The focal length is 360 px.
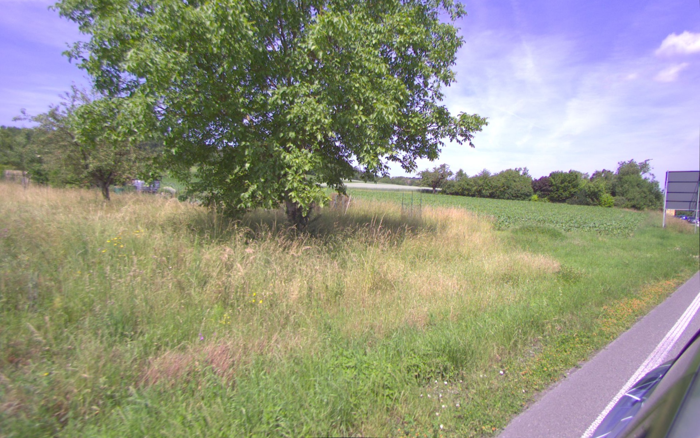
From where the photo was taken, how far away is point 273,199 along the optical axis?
828 cm

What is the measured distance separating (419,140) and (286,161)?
4.69 meters

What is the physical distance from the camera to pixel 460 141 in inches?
395

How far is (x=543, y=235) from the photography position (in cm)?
1733

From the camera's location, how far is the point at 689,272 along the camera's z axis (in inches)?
384

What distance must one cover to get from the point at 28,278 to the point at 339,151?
8.09 meters

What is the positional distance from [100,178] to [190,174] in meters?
6.43

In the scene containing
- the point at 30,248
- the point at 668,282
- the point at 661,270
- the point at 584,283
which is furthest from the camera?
the point at 661,270

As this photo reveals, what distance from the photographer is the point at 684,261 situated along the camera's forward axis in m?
11.0

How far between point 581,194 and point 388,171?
8109cm

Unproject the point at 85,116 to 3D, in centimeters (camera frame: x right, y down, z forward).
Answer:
(-576, -210, 804)

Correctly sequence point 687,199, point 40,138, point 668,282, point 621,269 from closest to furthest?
point 668,282
point 621,269
point 40,138
point 687,199

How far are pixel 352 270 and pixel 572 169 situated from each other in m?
88.6

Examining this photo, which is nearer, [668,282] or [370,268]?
[370,268]

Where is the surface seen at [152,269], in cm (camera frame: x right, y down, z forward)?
(-314, 86, 590)

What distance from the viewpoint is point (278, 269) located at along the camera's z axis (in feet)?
22.1

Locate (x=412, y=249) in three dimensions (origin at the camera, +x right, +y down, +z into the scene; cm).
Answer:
(175, 85, 935)

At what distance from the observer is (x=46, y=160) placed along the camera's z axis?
1577cm

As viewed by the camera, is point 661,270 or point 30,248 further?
point 661,270

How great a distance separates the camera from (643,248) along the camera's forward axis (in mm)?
14723

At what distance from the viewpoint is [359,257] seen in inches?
293

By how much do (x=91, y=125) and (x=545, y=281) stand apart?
1096 centimetres

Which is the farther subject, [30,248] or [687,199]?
[687,199]
